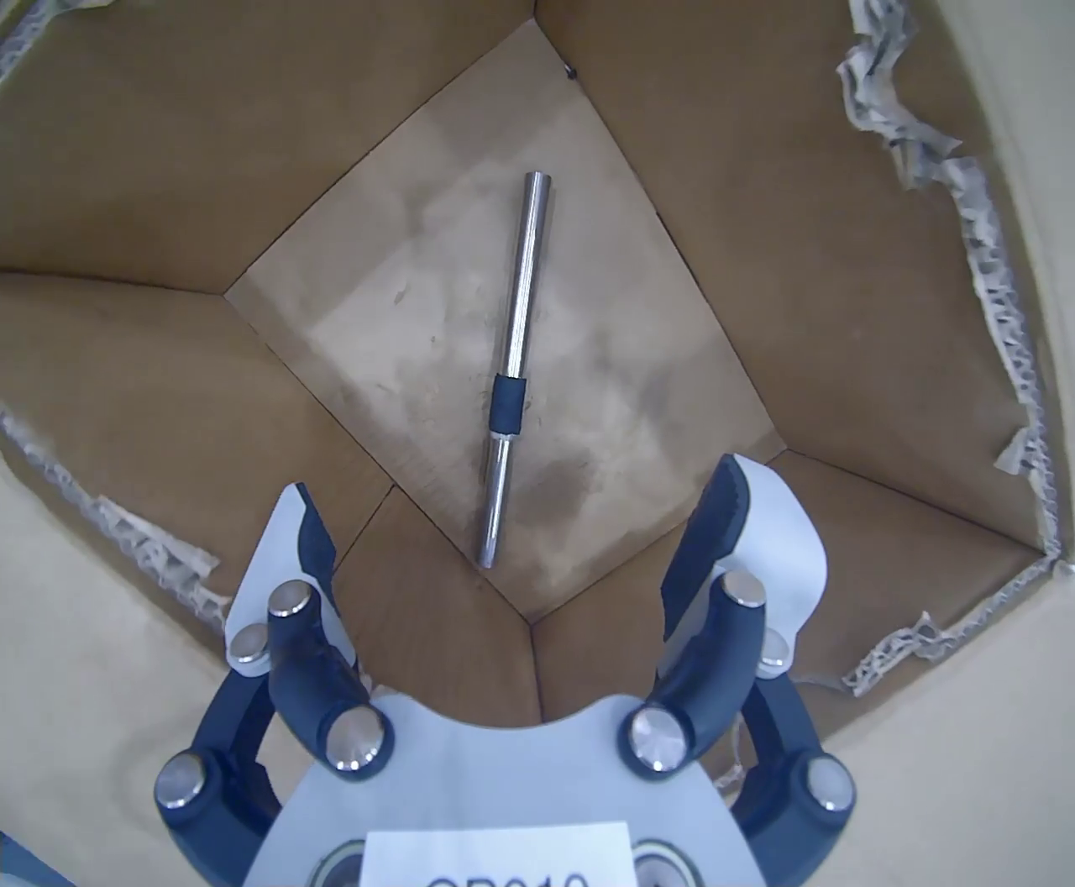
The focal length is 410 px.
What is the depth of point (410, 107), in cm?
19.7
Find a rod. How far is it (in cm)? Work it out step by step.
Pixel: (509, 386)
Edge pixels: (484, 568), (539, 171)
Size in the image = sqrt((539 - 484)^2 + (568 - 171)^2) = 401 px
Actual size ≈ 23.5 cm
Depth = focal length * actual size / size in the image = 410 * 23.5 / 401 = 24.0 cm
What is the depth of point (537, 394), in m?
0.252
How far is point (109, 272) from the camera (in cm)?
14.4
